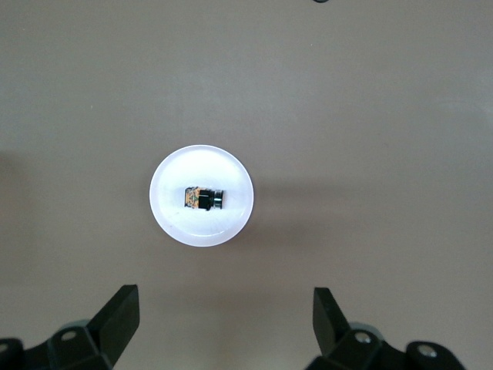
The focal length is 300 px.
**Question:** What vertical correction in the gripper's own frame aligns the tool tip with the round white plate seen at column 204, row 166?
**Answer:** Up by 5.2 centimeters.

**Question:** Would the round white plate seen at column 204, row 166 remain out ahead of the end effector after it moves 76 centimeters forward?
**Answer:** No.

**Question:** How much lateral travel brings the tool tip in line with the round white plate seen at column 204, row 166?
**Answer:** Left by 6.4 centimeters.

